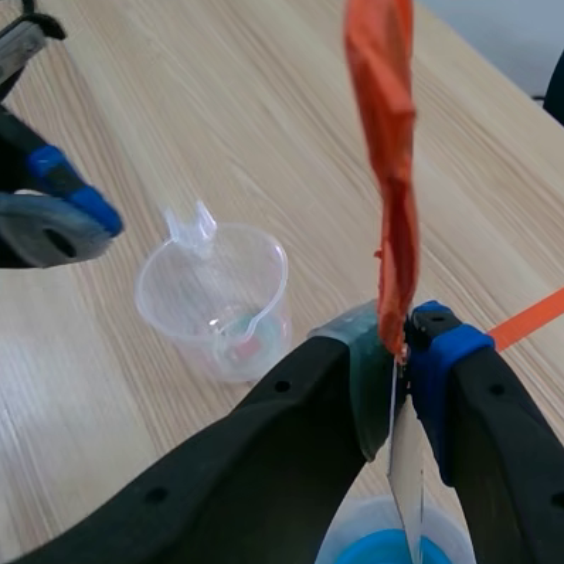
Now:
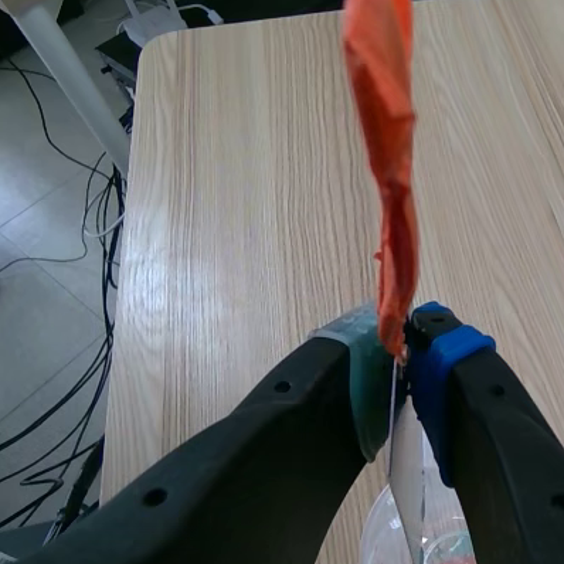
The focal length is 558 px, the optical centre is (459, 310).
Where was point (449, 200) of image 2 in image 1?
[180, 114]
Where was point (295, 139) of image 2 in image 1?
[23, 99]
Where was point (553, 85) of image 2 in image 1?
[247, 19]
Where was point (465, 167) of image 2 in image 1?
[187, 90]
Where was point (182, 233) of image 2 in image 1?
out of view
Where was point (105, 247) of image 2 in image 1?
out of view
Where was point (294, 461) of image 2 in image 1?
on the gripper
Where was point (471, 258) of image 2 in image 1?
[208, 149]
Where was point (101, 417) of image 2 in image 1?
out of view
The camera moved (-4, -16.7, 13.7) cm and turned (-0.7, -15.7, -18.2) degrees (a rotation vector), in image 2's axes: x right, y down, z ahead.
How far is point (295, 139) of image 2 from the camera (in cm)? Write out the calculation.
Same point in image 1: (23, 99)
Lens distortion: too large to triangulate
Depth by eye ≈ 49.8 cm
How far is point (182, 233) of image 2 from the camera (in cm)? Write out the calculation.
Same point in image 1: out of view, so can't triangulate
Depth by eye ≈ 44.5 cm
